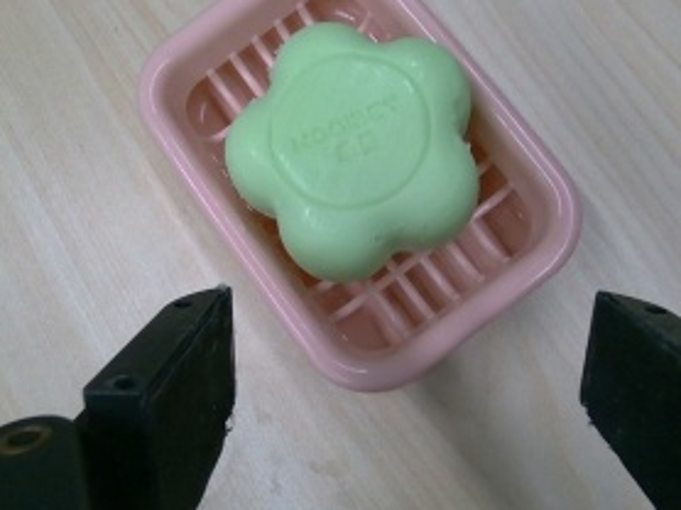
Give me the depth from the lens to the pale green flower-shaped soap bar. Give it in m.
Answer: 0.126
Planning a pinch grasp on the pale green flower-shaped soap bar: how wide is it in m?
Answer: 0.062
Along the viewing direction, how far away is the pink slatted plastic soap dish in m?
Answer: 0.157
